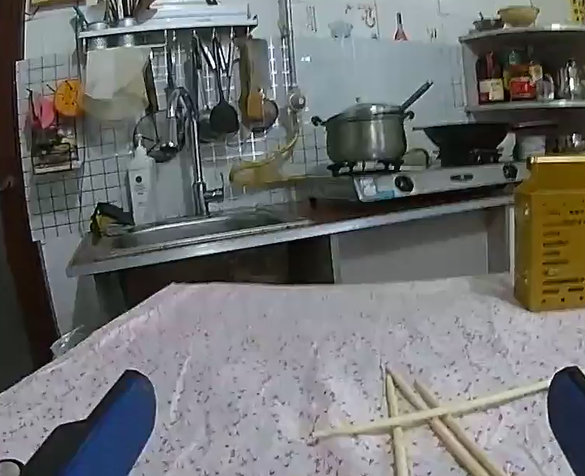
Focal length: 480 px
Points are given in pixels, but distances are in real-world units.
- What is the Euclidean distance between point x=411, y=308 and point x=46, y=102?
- Around 1.34m
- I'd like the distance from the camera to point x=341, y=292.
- Around 0.61m
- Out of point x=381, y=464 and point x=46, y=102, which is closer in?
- Point x=381, y=464
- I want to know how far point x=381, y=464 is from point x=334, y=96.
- Around 1.59m
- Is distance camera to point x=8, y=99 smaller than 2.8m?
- Yes
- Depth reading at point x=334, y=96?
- Around 1.71m
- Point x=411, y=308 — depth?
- Around 0.51m
